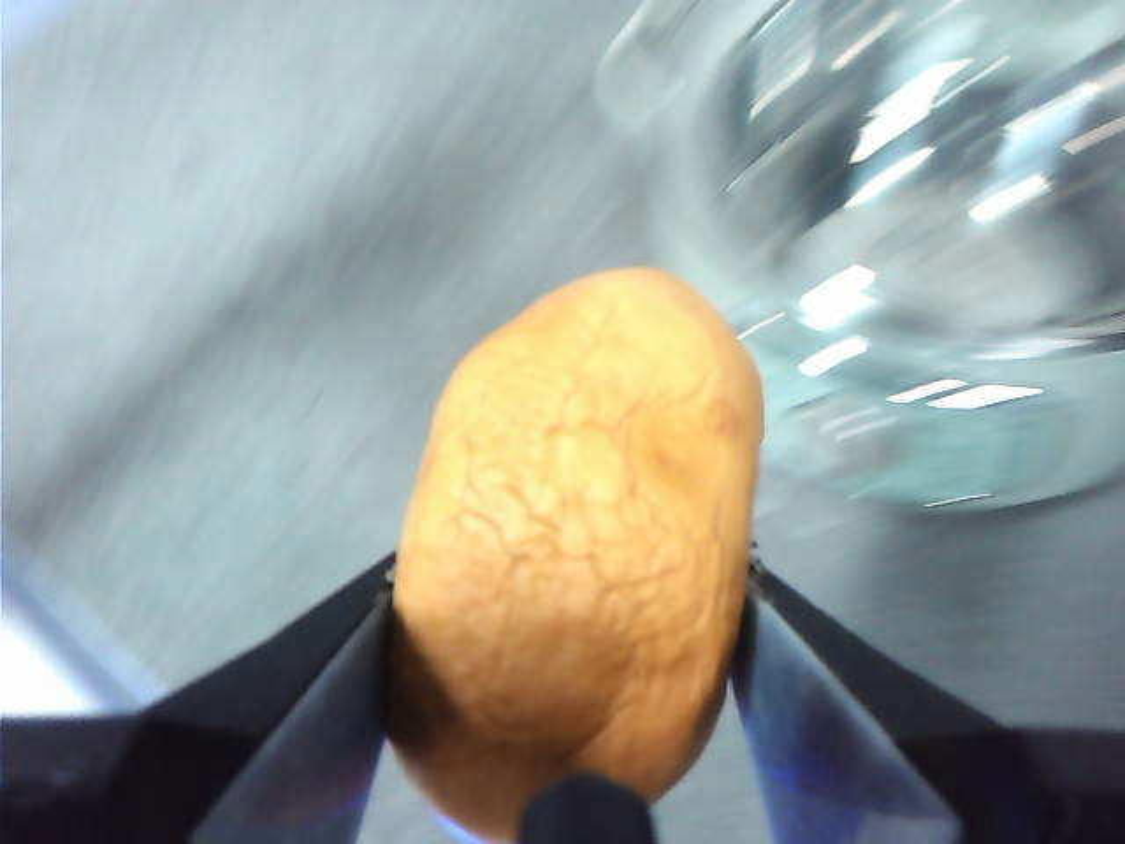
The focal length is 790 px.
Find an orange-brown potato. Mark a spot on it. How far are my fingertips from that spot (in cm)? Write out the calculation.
Where the fingertips would meet: at (583, 609), depth ≈ 12.3 cm
Orange-brown potato: at (572, 575), depth ≈ 9.2 cm
Ahead = object depth - fingertip depth = 9.2 - 12.3 = -3.1 cm
Right of the fingertips ≈ -0.2 cm
Down from the fingertips ≈ -1.1 cm
Distance = √(ahead² + right² + down²) = √((-3.1)² + (-0.2)² + (-1.1)²) = 3.3 cm
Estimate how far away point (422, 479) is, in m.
0.11
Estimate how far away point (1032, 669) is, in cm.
31.6
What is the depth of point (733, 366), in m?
0.11
